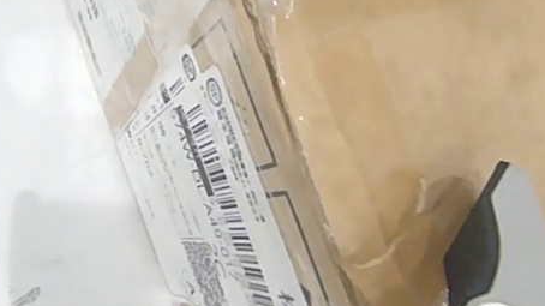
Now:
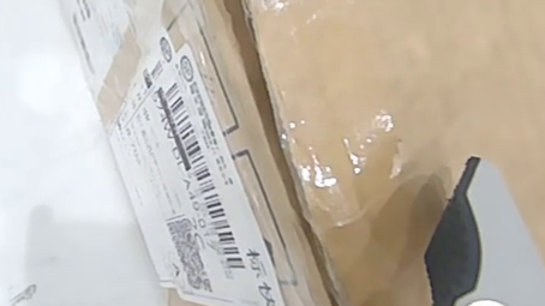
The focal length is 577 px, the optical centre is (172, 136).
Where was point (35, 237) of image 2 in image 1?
[33, 232]
